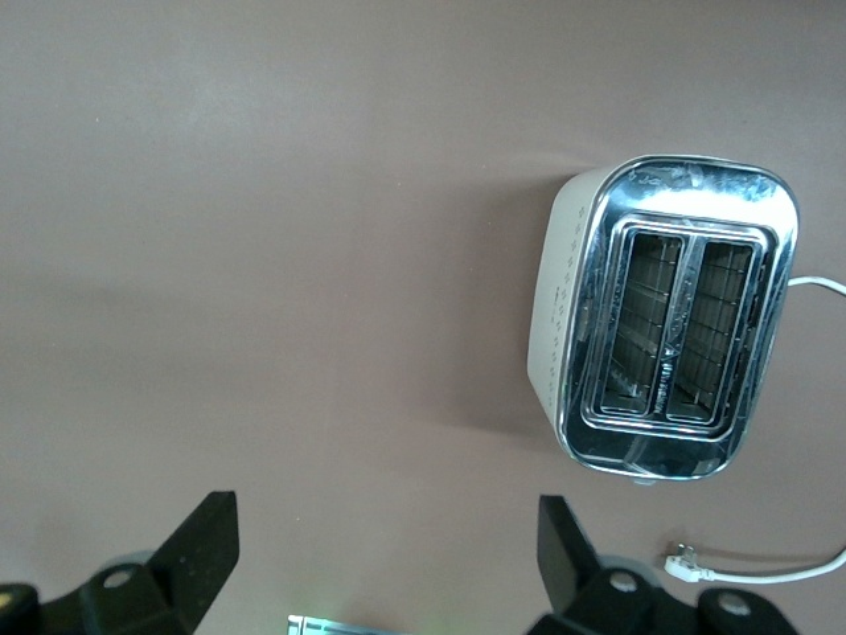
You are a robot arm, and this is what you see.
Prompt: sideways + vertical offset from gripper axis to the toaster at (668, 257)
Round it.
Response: right 8 inches / up 3 inches

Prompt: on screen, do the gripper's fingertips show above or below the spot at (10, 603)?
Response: above

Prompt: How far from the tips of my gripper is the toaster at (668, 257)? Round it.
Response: 12 inches

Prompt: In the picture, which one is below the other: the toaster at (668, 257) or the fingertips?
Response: the fingertips

